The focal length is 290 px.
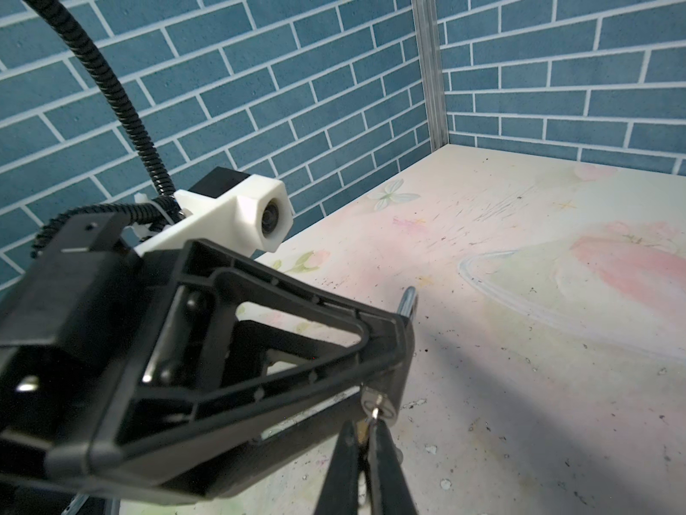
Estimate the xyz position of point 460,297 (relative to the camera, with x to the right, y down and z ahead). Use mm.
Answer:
(134, 43, 321)

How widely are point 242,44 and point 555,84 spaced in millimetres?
506

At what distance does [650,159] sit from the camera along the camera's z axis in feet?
1.294

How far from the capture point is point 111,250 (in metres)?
0.091

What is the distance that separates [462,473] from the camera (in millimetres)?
199

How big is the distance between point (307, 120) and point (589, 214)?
481mm

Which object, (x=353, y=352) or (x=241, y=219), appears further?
(x=241, y=219)

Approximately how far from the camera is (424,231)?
0.439 m

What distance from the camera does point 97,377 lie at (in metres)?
0.075

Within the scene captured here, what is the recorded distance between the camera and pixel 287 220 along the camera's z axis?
17.9 centimetres

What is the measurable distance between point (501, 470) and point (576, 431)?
0.061 m

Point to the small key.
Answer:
[371,415]

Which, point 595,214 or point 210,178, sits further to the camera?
point 595,214

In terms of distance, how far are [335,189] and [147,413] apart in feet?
1.997

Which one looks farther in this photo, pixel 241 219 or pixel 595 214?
pixel 595 214

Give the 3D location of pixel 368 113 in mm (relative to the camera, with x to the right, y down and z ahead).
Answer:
(57, -286, 627)

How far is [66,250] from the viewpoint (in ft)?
0.280

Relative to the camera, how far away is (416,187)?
21.99 inches
